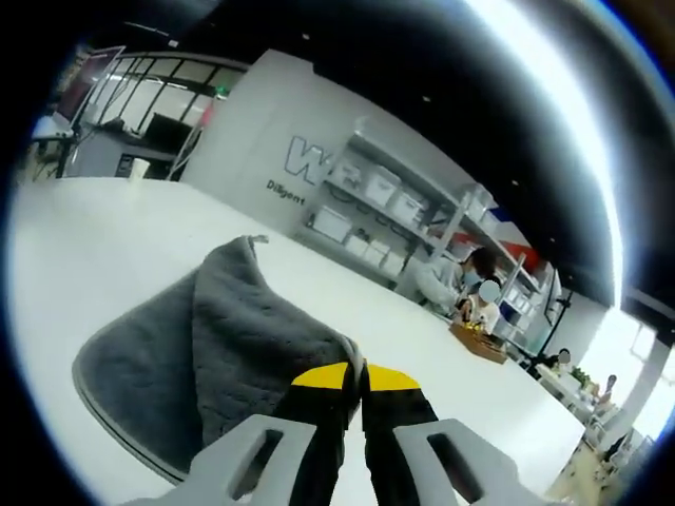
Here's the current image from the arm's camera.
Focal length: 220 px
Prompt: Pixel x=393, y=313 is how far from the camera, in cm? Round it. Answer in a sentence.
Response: From the viewpoint of this photo, pixel x=393, y=313 is 83 cm away.

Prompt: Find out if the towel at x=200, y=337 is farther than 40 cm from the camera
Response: no

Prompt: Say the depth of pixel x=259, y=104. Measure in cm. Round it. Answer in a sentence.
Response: From the viewpoint of this photo, pixel x=259, y=104 is 201 cm away.

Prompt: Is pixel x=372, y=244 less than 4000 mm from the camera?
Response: yes

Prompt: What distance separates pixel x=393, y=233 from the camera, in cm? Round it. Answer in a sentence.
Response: Along the camera's viewing axis, pixel x=393, y=233 is 296 cm out.

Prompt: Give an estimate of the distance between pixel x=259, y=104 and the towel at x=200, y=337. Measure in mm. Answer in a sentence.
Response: The straight-line distance between pixel x=259, y=104 and the towel at x=200, y=337 is 2858 mm.

